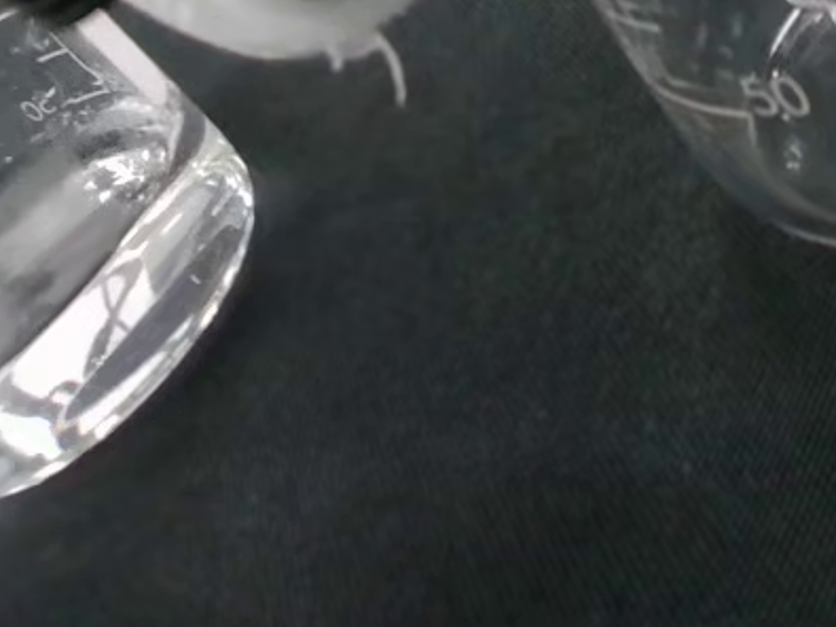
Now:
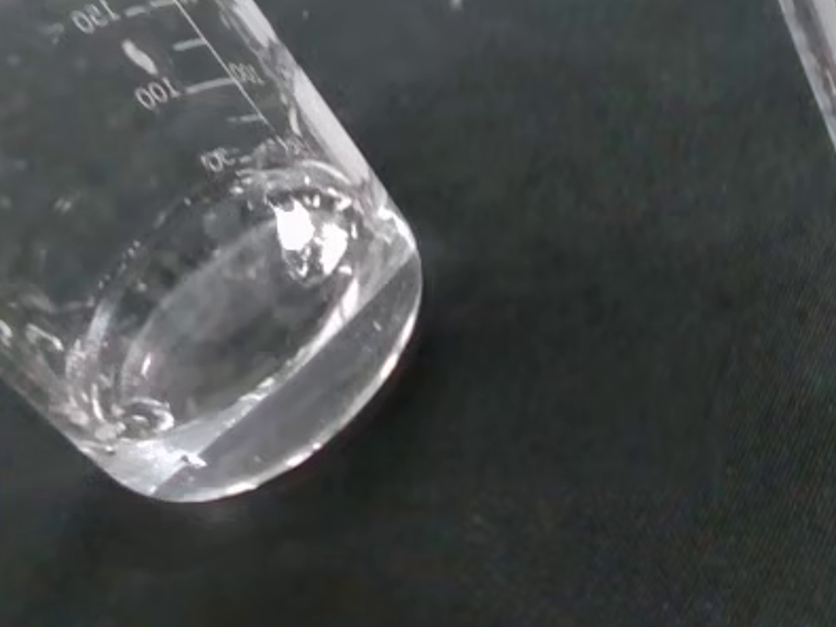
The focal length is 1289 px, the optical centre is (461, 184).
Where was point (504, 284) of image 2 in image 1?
[343, 213]
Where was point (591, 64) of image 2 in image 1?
out of view
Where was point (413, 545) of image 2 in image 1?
[199, 519]
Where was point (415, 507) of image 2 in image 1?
[210, 475]
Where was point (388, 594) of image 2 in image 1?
[163, 579]
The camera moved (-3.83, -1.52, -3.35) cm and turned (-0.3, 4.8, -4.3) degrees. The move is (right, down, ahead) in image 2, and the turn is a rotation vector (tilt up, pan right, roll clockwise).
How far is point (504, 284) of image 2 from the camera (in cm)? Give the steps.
Same point in image 1: (343, 213)
Lens distortion: small
With the camera's turn undone = (343, 213) rotated by (0.3, -4.8, 4.3) degrees = (232, 193)
Shift in x = 232 − 504 = -272 px
Pixels from centre = 232 − 461 = -229 px
Depth = (focal length × move right − pixels from centre × move ahead) / shift = (1289 × (-3.83) − (-229) × (-3.35)) / (-272) = (-4936.87 − 767.15) / (-272) = -5704.02 / (-272) = 21.0 cm
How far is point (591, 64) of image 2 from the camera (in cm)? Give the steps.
Same point in image 1: out of view, so can't triangulate
Depth by eye ≈ 24.3 cm
